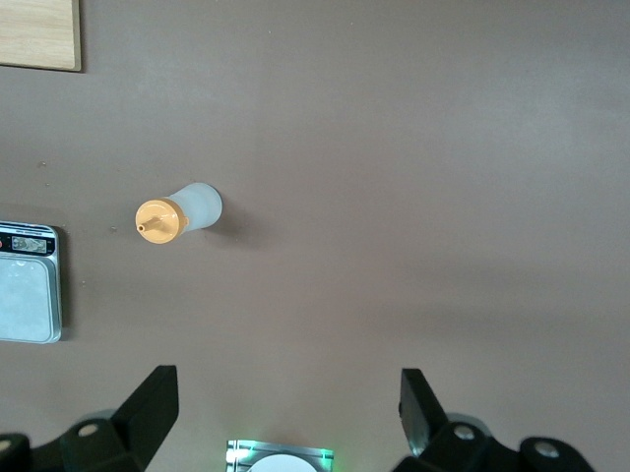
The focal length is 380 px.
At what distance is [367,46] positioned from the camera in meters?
0.549

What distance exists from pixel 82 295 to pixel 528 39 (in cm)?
80.8

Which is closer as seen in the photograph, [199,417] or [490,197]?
[490,197]

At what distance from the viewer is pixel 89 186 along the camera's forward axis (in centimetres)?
60.5

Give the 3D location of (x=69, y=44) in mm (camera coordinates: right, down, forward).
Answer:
(-359, -280, 546)

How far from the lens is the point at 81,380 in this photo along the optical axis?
2.228 feet

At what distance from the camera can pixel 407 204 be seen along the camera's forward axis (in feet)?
1.956

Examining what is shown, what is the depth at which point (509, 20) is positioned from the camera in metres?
0.537

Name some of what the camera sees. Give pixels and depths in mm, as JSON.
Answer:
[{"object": "table", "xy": [287, 394], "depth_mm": 673}]

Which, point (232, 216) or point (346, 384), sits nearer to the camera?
point (232, 216)

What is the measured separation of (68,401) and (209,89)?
2.003ft

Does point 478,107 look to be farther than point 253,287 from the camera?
No

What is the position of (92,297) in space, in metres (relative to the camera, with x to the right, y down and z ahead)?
(-0.385, 0.102, 0.645)

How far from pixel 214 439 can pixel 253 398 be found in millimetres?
116

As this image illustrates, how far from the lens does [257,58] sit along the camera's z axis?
0.557 m

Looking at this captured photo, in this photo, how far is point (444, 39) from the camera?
0.545 metres

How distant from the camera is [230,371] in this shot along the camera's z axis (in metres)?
0.667

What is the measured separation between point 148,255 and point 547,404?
2.407ft
